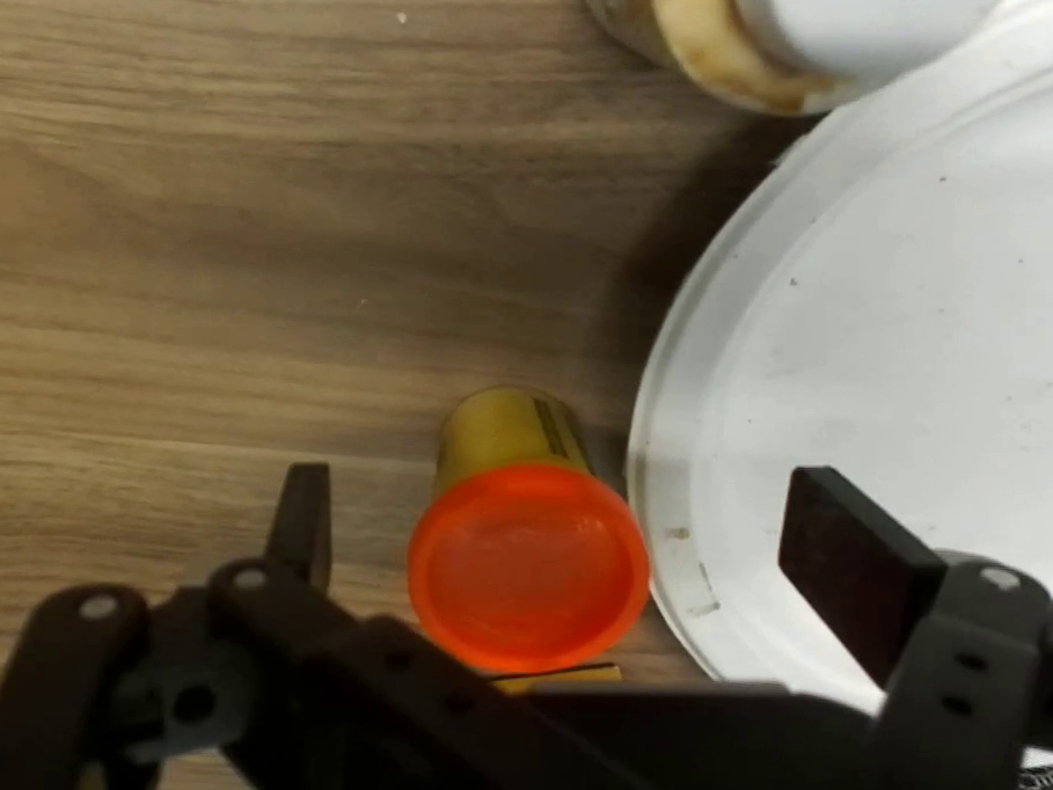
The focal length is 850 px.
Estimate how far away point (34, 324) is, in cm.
21.8
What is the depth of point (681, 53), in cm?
11.2
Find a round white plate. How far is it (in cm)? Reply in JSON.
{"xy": [898, 342], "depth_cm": 20.8}
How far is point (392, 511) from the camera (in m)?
0.238
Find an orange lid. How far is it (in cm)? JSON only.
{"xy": [527, 560], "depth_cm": 17.3}
